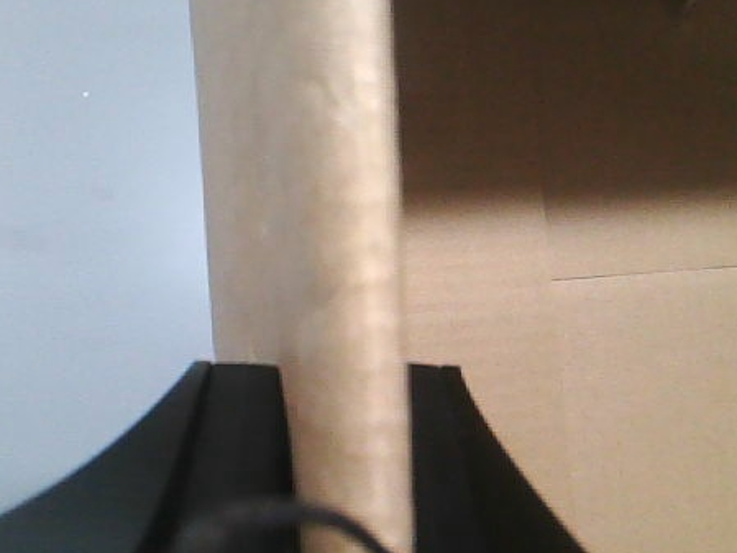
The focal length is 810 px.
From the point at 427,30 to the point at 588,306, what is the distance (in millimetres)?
133

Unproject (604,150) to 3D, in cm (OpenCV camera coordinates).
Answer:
(10.0, -5.4, 35.4)

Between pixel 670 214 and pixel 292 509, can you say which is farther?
pixel 670 214

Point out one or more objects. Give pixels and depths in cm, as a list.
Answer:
- box (296,127): 9.7 cm

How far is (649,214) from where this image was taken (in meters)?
0.359

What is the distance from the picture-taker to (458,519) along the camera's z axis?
81 mm

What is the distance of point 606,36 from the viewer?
365 millimetres

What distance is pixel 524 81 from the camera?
348 mm

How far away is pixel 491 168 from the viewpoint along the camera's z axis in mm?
337

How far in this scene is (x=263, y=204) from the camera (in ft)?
0.383

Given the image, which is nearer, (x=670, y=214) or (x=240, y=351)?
(x=240, y=351)

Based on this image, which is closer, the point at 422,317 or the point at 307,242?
the point at 307,242

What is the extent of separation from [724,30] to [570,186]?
11.6cm

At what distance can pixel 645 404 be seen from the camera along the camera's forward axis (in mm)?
347

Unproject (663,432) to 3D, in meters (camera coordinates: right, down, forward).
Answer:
(0.120, 0.064, 0.349)

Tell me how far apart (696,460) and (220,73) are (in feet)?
0.930

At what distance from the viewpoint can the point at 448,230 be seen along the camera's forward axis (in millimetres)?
332

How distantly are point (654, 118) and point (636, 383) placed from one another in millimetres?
115
